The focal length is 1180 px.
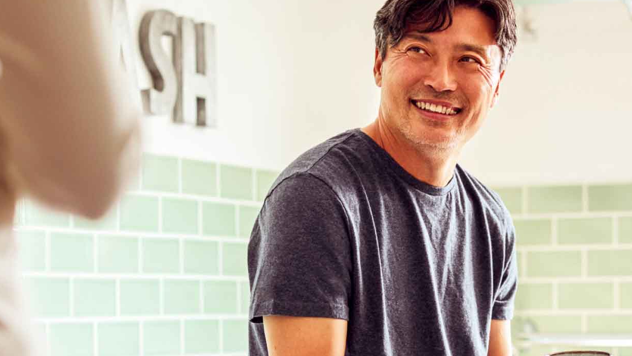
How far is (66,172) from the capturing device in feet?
2.64

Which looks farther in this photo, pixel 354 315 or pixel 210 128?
pixel 210 128

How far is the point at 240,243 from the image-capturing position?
10.0ft

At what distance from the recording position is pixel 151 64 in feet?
8.77

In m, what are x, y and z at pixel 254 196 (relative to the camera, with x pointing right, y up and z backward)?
(-0.16, -0.05, -3.11)

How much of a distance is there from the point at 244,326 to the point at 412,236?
1.31 metres

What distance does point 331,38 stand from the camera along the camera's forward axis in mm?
3397

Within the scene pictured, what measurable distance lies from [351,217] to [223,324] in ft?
4.41

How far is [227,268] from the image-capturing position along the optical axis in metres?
3.01

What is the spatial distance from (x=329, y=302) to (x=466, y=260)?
394 mm

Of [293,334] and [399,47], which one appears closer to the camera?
[293,334]

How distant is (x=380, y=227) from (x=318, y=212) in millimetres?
156

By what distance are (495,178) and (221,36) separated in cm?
115

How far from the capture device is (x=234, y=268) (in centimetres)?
303

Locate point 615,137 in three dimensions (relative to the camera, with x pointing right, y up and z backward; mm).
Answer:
(924, 125, -3595)

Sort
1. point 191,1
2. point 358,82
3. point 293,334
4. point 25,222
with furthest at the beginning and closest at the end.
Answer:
1. point 358,82
2. point 191,1
3. point 25,222
4. point 293,334

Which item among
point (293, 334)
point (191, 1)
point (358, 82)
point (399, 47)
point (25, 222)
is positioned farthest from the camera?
point (358, 82)

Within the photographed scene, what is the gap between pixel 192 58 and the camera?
111 inches

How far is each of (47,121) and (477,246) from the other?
1282mm

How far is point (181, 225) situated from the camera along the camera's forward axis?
2829 millimetres

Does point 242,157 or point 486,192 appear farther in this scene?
point 242,157

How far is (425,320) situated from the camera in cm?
180

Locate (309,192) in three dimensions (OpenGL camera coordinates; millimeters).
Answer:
(-9, -21, -1675)
